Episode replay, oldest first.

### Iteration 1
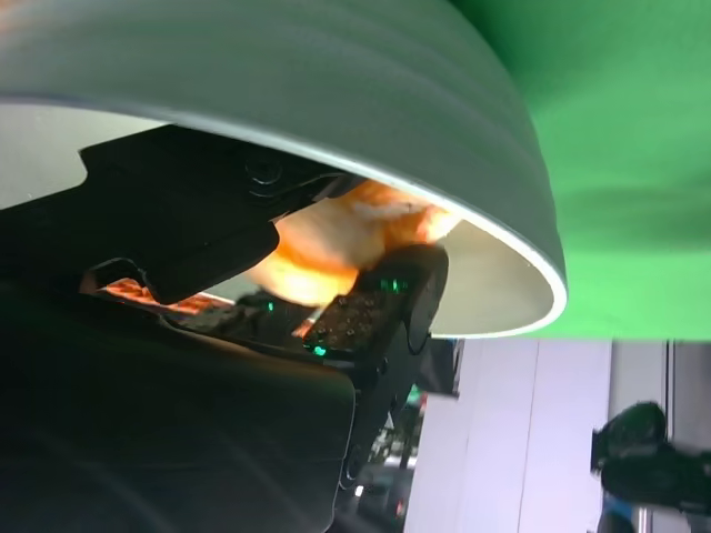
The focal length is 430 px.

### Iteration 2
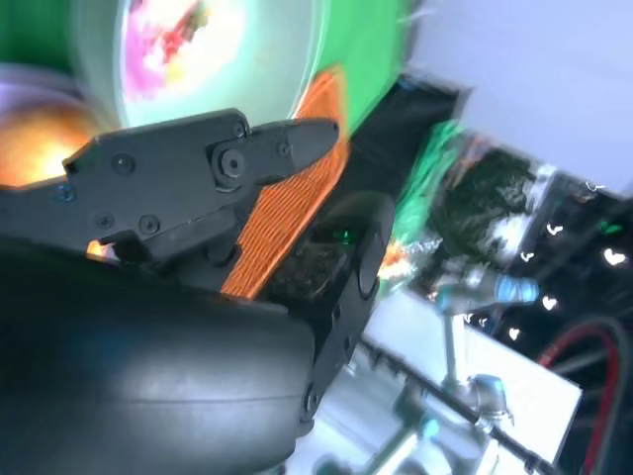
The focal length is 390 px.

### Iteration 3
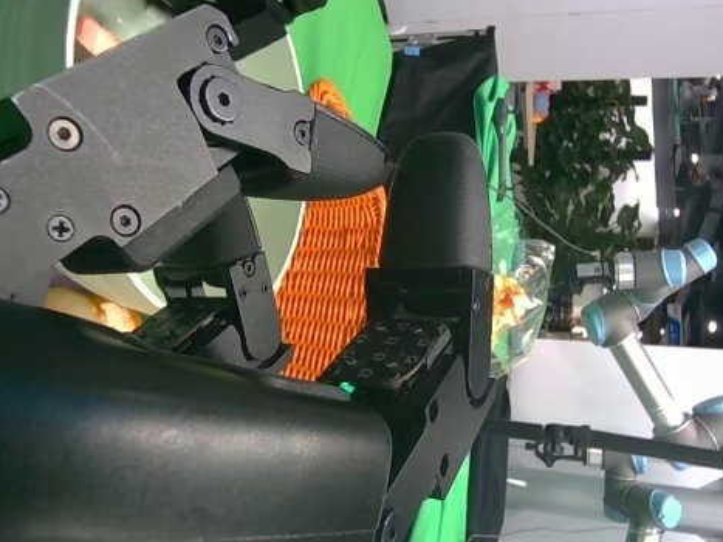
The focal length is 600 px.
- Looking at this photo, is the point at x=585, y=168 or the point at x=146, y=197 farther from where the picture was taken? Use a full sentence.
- Comparing the point at x=146, y=197 and the point at x=585, y=168, the more distant object is the point at x=585, y=168.
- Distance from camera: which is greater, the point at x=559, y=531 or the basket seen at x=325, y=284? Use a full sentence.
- When the point at x=559, y=531 and the basket seen at x=325, y=284 are compared by camera distance, the farther is the point at x=559, y=531.
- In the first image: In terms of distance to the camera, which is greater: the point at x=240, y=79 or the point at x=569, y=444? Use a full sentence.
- Checking the point at x=240, y=79 against the point at x=569, y=444, the farther from the camera turns out to be the point at x=569, y=444.
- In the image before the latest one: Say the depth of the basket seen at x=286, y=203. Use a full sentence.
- Along the camera's viewing axis, the basket seen at x=286, y=203 is 0.521 m out.
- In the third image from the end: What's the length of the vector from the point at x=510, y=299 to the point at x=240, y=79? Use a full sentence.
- The point at x=510, y=299 and the point at x=240, y=79 are 0.135 m apart.
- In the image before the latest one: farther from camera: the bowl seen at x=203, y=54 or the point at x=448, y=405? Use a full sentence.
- Of the bowl seen at x=203, y=54 and the point at x=448, y=405, the more distant from the viewpoint is the point at x=448, y=405.
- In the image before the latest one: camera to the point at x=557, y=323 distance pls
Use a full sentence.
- The point at x=557, y=323 lies at roughly 4.949 m from the camera.
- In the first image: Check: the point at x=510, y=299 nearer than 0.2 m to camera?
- Yes
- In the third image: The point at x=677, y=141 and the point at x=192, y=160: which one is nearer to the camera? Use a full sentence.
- Of the point at x=677, y=141 and the point at x=192, y=160, the one in front from the camera's view is the point at x=192, y=160.
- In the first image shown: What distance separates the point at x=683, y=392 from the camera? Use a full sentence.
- From the look of it, the point at x=683, y=392 is 1.903 m from the camera.
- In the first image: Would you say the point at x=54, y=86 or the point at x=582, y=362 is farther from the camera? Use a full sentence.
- As for the point at x=54, y=86 and the point at x=582, y=362, the farther away is the point at x=582, y=362.
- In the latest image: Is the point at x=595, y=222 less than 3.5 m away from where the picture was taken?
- No
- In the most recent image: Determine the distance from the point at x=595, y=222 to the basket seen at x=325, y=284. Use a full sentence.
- The estimated distance from the basket seen at x=325, y=284 to the point at x=595, y=222 is 4.384 m.
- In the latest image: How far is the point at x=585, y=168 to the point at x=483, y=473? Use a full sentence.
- The direct distance between the point at x=585, y=168 and the point at x=483, y=473 works out to 3.707 m.
